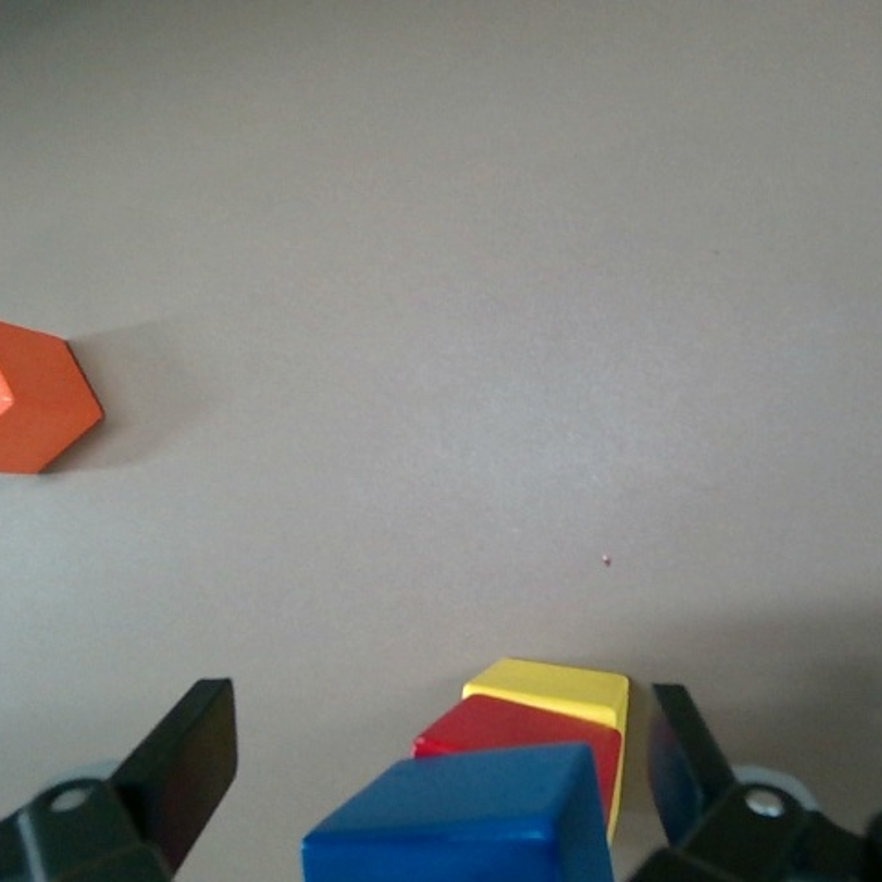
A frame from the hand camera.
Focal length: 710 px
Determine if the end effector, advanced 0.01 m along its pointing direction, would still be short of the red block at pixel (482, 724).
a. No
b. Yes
b.

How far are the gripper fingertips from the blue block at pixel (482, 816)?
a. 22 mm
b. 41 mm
b.

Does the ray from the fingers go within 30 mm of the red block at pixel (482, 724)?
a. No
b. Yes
b.

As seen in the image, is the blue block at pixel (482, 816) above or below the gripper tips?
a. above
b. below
b.

